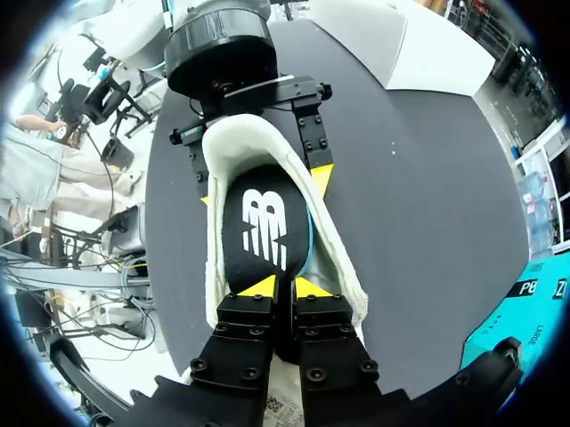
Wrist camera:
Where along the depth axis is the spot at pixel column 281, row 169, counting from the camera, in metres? The spot at pixel column 281, row 169 sits about 0.126 metres away.
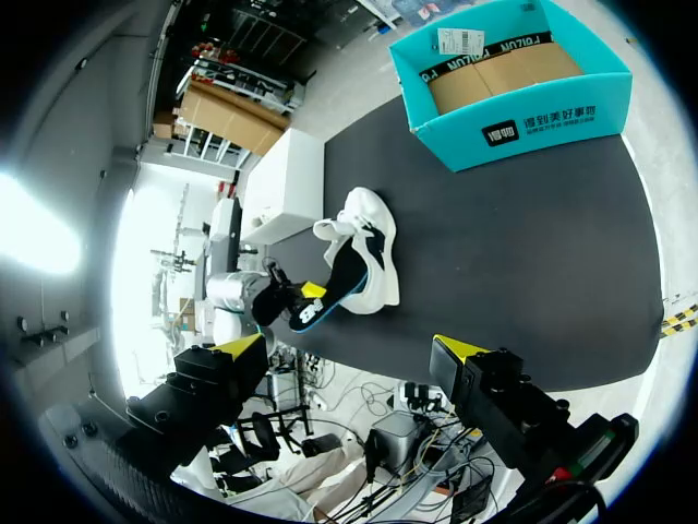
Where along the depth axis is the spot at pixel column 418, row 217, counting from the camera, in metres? The spot at pixel column 418, row 217 sits about 0.453 metres away.
